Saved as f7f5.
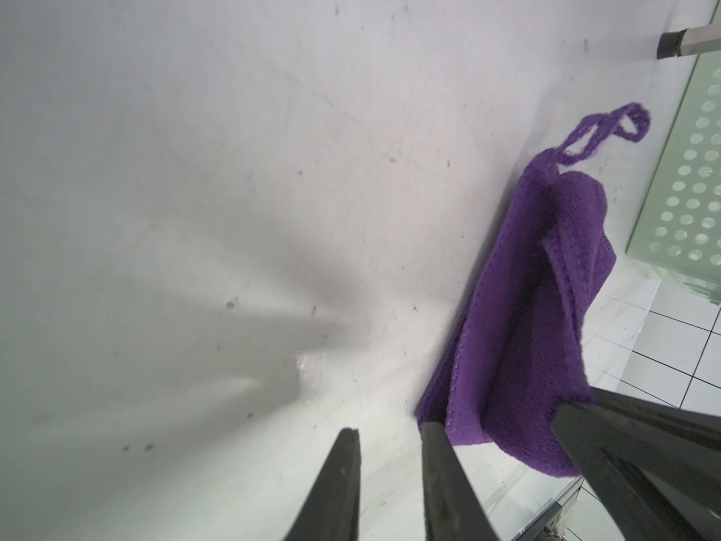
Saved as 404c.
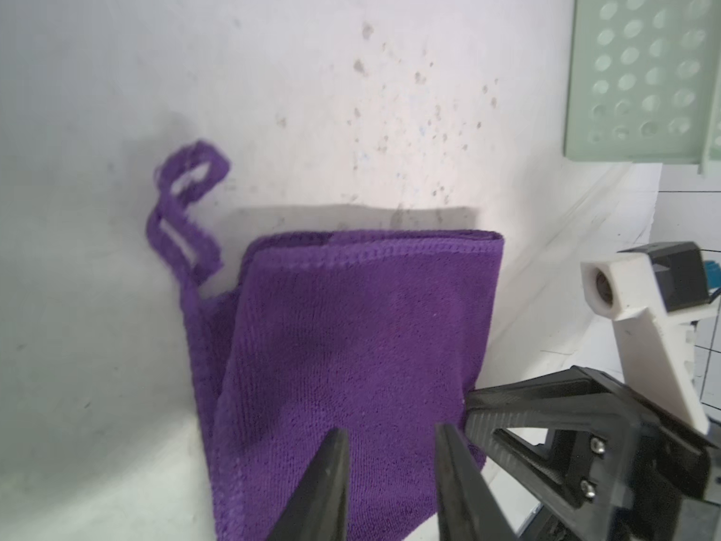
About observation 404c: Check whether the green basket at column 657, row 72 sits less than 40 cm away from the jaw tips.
Yes.

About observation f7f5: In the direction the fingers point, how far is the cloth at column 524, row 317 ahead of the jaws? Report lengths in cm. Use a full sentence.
The forward distance from the fingertips along the gripper's axis to the cloth at column 524, row 317 is 7.3 cm.

